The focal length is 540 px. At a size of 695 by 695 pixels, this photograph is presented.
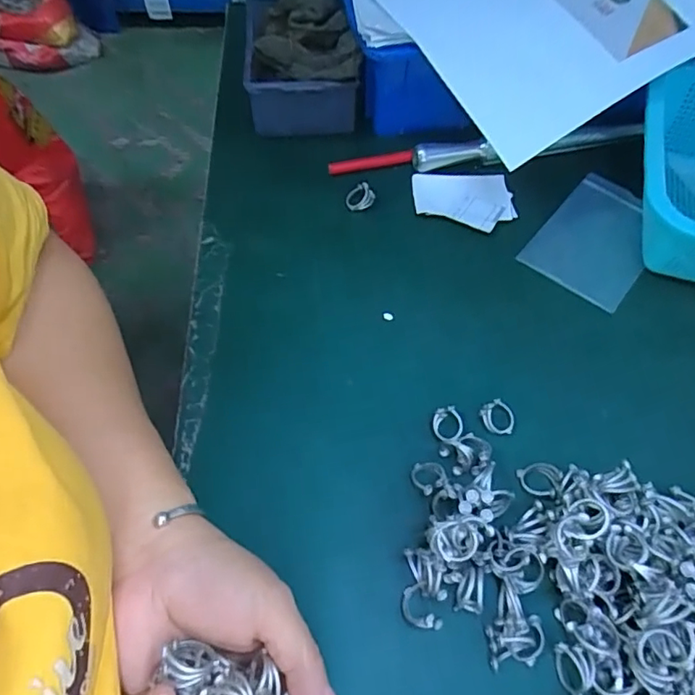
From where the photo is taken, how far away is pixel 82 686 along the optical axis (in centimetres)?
19.0

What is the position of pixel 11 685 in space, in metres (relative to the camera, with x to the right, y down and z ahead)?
(-0.104, 0.105, 0.168)

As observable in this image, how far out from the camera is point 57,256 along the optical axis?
31.1 cm

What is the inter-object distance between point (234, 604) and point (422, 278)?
10.37 inches

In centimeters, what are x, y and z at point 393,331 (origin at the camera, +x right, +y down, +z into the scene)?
(3.3, -1.1, 38.7)

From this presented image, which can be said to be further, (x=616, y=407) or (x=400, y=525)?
(x=616, y=407)

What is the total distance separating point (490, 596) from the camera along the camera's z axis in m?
0.293

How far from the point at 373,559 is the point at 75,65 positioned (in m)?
2.771

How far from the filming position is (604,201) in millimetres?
444

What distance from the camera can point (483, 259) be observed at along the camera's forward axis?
41.4 cm

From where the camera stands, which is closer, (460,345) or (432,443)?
(432,443)

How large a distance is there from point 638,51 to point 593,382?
0.785 ft

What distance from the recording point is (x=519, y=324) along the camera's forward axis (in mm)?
384

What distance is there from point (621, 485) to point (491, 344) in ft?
0.404

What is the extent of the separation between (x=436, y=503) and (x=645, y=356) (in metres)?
0.182

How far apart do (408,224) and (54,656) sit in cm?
35.4

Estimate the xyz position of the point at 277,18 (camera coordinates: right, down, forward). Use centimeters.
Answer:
(-7.0, -32.7, 53.8)

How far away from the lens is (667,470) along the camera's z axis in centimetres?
33.4

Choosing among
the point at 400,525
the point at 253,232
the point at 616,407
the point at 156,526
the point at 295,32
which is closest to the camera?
the point at 156,526

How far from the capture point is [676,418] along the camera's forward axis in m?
0.346

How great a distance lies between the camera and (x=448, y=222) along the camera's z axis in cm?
43.3

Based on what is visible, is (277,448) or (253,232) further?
(253,232)

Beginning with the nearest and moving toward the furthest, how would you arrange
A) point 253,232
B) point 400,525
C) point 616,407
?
point 400,525 < point 616,407 < point 253,232
